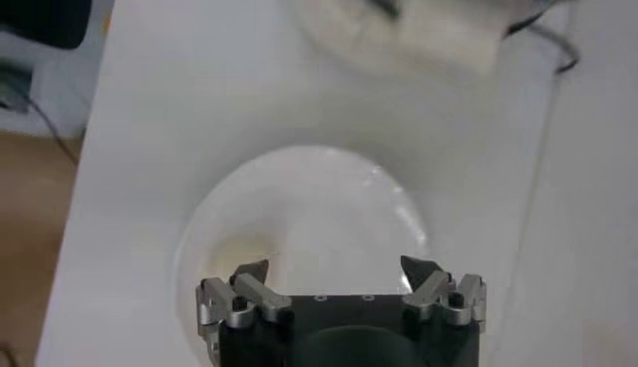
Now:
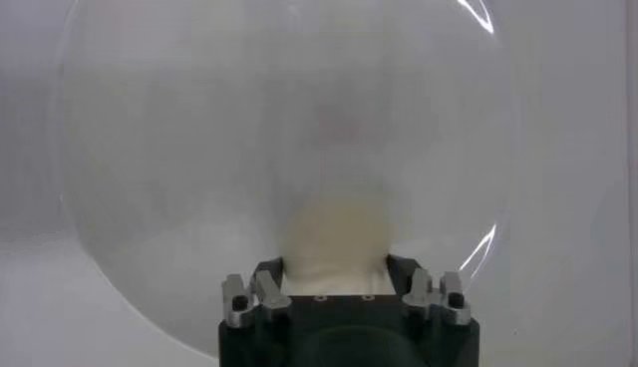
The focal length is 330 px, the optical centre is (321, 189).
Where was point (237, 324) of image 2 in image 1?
on the gripper
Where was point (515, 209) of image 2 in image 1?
hidden
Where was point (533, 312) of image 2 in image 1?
out of view
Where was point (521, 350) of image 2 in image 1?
out of view
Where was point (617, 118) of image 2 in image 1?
[497, 303]
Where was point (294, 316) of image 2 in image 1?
on the gripper
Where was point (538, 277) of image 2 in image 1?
out of view
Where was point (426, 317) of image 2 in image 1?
on the gripper
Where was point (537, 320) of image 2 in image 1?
out of view
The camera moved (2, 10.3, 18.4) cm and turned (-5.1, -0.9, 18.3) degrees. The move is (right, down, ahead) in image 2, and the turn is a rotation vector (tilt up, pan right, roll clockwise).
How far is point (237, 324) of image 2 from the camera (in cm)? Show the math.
Match in image 1: it moves with the camera, so can't triangulate
Depth by eye ≈ 14.4 cm
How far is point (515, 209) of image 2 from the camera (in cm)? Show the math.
Match in image 1: hidden, so can't triangulate
Depth by eye ≈ 28.7 cm
